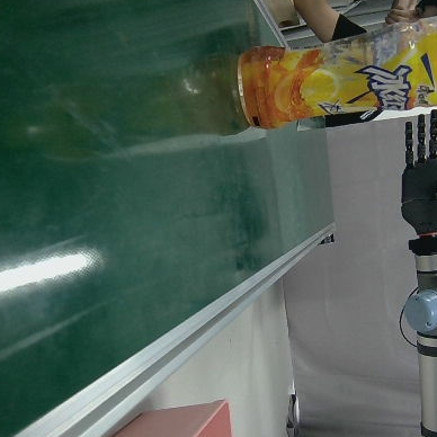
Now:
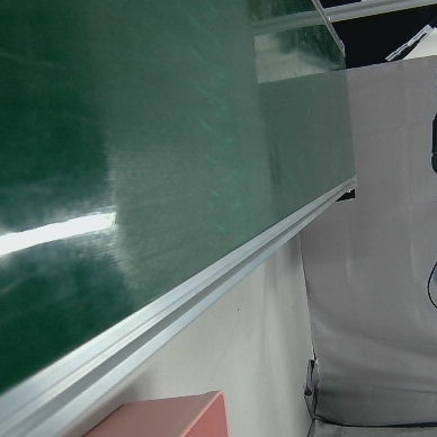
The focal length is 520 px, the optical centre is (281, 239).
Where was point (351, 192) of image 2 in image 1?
[331, 236]
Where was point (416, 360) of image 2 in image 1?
[390, 394]
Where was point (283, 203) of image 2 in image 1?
[282, 242]
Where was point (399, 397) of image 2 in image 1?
[375, 429]
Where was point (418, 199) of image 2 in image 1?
[390, 244]
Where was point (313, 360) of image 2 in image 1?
[294, 396]
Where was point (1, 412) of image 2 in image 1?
[166, 342]
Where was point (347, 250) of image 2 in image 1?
[326, 290]
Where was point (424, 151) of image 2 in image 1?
[394, 201]
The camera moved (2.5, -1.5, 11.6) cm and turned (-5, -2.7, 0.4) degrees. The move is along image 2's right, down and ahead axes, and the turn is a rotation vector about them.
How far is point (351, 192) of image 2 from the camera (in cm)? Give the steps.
Same point in image 1: (331, 236)
Lens distortion: small
With the camera's turn undone = (331, 236) rotated by (5, 2.7, -0.4) degrees = (356, 190)
Shift in x = 356 − 351 = 5 px, too small to triangulate
Estimated depth ≈ 114.6 cm
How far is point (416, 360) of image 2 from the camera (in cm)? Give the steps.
Same point in image 1: (390, 394)
Lens distortion: small
With the camera's turn undone = (390, 394) rotated by (5, 2.7, -0.4) degrees = (414, 346)
Shift in y = 346 − 360 = -14 px
Pixels from centre = 346 − 239 = 107 px
Depth = (focal length × move down − pixels from centre × move ahead) ÷ shift = (520 × (-1.5) − 107 × 11.6) ÷ (-14) = (-780 − 1241.2) ÷ (-14) = -2021.2 ÷ (-14) = 144.4 cm
